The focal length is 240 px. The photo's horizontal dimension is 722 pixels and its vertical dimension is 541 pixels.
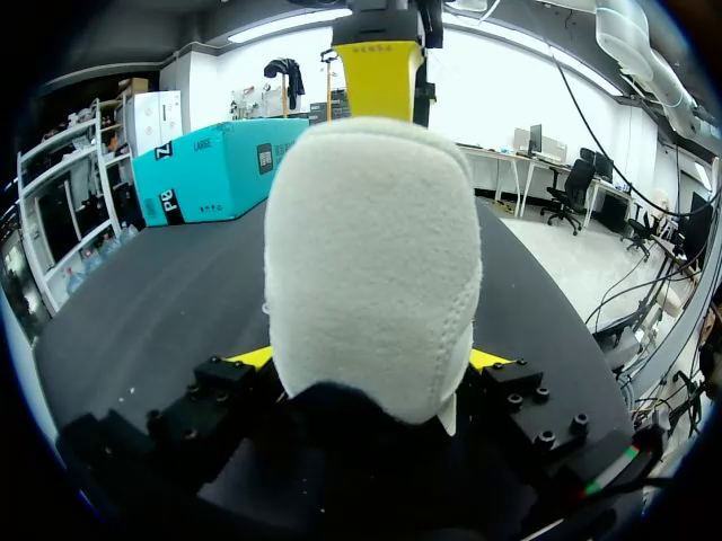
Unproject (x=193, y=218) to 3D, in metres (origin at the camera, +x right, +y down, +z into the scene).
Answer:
(-0.308, -0.079, 0.328)

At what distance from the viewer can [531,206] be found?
2851 mm

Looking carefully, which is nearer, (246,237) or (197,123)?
(246,237)

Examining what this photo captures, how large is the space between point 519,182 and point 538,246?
1286 mm

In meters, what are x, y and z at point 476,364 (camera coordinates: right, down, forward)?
(0.044, 0.042, 0.084)

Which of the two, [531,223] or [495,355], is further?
[531,223]

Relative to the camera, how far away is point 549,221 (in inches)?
90.02

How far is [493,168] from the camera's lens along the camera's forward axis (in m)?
2.778

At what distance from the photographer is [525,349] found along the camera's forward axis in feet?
0.424

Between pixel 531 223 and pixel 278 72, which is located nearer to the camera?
pixel 278 72

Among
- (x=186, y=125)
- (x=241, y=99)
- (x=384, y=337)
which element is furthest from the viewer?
(x=241, y=99)

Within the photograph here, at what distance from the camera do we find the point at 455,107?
7.822ft

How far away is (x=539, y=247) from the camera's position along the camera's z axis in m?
1.812

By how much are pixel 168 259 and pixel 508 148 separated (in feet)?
11.584

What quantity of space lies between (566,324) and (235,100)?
399.3 centimetres

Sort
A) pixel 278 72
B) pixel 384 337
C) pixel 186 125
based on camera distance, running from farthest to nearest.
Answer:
pixel 186 125 > pixel 278 72 > pixel 384 337

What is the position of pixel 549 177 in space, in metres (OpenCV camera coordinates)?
(2.681, -1.268, 2.598)

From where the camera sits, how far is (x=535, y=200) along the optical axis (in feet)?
9.303

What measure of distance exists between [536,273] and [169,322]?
354 mm

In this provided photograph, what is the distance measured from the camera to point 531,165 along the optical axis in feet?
7.234

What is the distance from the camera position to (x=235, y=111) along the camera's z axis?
8.364 feet

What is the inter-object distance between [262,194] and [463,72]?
3.161m

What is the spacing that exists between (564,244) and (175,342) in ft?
9.371
